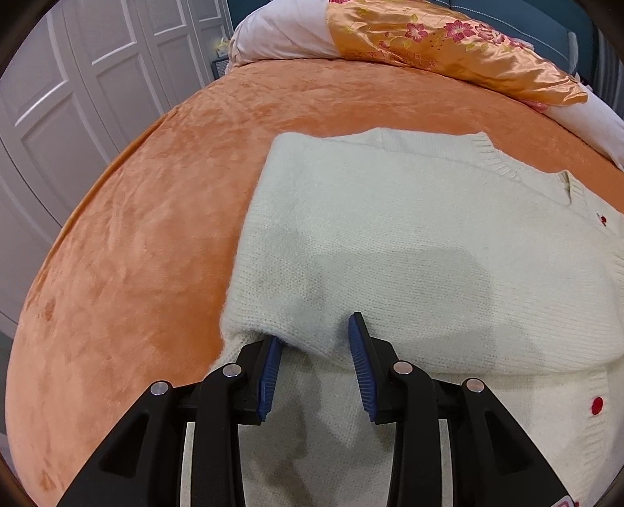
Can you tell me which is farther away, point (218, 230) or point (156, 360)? point (218, 230)
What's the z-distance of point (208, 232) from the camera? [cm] 16.7
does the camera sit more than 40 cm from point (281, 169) No
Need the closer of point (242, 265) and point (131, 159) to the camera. point (242, 265)
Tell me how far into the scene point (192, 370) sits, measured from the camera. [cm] 11.1
